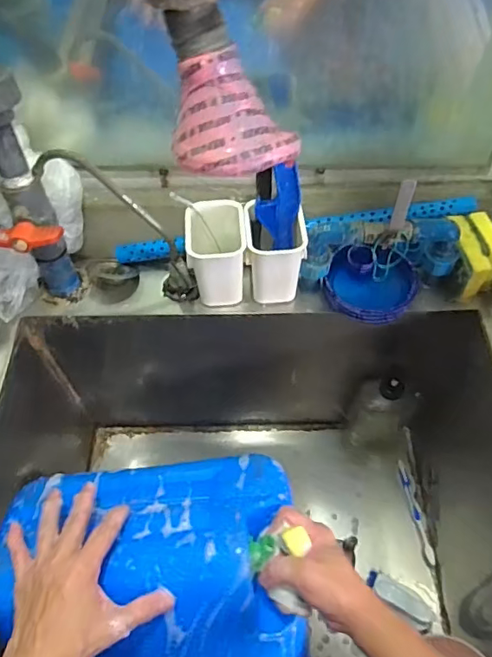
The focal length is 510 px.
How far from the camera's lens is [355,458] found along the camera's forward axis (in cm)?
99.3

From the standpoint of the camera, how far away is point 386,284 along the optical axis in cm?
70.9

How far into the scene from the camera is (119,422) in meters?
1.038

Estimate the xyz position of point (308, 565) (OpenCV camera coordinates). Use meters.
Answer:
(0.058, 0.220, 0.475)

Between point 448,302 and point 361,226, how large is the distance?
19.2 cm

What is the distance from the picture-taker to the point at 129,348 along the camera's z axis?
45.12 inches

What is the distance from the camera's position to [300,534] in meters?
0.500

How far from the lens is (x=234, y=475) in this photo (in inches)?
22.71

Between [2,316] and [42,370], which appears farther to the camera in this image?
[42,370]

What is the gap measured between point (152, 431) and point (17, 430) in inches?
15.80

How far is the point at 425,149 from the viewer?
0.688m

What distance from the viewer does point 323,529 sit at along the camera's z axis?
1.674 feet

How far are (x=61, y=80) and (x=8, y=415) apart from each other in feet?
1.550

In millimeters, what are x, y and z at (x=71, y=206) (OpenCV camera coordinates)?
(-227, -159, 668)

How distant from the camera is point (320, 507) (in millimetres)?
954

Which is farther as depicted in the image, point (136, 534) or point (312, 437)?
point (312, 437)

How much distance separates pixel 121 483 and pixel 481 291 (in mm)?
536

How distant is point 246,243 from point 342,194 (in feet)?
0.629

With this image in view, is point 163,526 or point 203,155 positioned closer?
point 203,155

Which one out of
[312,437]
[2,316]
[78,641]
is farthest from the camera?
[312,437]

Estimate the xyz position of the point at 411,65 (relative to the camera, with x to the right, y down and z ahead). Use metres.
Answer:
(0.188, -0.297, 0.579)

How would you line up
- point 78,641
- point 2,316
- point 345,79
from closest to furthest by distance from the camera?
point 78,641
point 345,79
point 2,316

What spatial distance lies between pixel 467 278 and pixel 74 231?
52.0cm
